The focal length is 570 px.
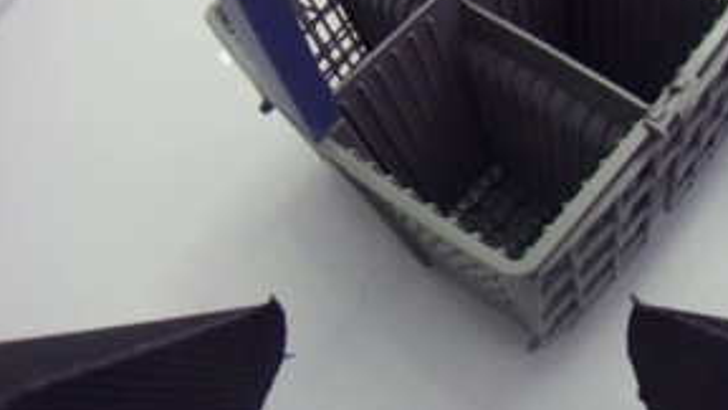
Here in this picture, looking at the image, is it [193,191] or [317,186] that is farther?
[193,191]

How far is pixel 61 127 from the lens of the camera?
0.402 metres

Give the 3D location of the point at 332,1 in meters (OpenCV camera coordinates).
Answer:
(-0.014, -0.082, 0.223)

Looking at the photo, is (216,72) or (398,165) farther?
(216,72)

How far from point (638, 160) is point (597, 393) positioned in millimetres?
123

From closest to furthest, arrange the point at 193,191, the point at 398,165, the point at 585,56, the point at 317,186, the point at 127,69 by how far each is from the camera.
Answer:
the point at 398,165 → the point at 585,56 → the point at 317,186 → the point at 193,191 → the point at 127,69

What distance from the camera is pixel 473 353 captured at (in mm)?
233

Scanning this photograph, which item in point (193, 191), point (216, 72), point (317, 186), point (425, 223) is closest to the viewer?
point (425, 223)

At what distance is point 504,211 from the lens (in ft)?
0.785

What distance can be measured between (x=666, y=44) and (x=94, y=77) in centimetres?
40.1

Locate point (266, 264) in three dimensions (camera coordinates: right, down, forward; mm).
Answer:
(-50, 30, 287)

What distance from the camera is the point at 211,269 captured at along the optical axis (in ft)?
0.979

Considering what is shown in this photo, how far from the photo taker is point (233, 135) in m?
0.330

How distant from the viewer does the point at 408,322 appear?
249mm

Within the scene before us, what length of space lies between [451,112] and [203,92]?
8.38 inches

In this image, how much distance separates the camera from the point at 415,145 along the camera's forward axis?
0.195 metres

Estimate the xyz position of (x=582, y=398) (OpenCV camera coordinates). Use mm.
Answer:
(85, 79, 210)

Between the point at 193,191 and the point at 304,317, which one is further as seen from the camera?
the point at 193,191

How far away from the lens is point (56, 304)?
332mm

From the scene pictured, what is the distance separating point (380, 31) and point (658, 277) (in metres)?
0.153

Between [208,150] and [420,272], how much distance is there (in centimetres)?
15.4

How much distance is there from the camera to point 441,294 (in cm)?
24.9

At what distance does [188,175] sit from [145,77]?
10.6cm
